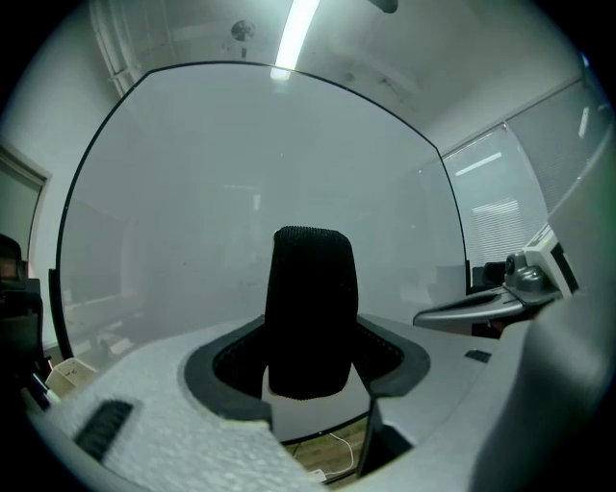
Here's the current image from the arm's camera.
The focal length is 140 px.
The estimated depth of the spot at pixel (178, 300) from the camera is 13 cm.
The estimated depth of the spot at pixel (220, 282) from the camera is 15 cm.
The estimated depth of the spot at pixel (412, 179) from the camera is 32 cm.
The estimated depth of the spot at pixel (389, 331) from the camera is 7 cm.
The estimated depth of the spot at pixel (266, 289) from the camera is 17 cm.
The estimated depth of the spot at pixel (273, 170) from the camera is 19 cm.
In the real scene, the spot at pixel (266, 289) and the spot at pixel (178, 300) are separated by 11 cm, point to point.
